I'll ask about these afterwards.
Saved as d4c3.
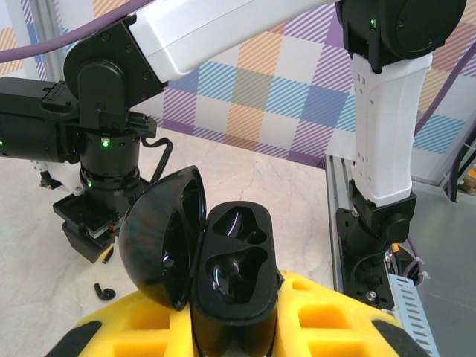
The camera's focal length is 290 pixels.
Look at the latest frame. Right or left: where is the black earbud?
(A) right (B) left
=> B
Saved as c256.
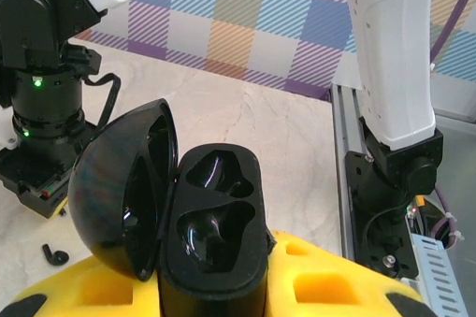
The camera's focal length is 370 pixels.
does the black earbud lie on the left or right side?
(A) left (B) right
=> A
